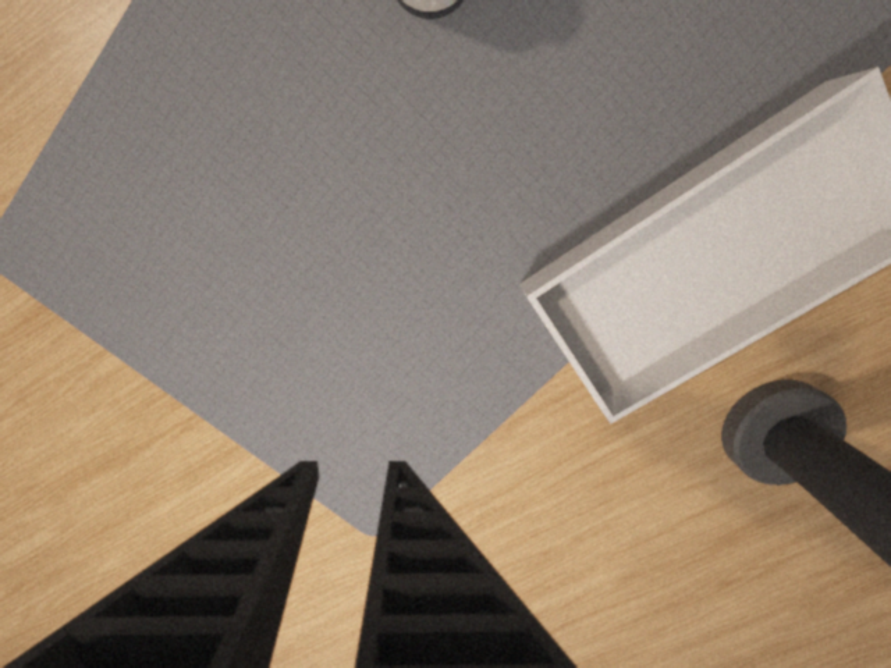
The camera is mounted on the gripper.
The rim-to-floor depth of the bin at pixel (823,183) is 1.4 inches.
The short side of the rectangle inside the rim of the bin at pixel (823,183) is 4.4 inches.
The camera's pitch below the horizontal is 72°.
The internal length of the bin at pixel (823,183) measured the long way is 9.2 inches.
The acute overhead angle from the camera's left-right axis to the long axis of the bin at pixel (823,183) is 35°.
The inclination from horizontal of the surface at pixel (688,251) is 0°.
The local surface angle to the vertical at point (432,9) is 0°.
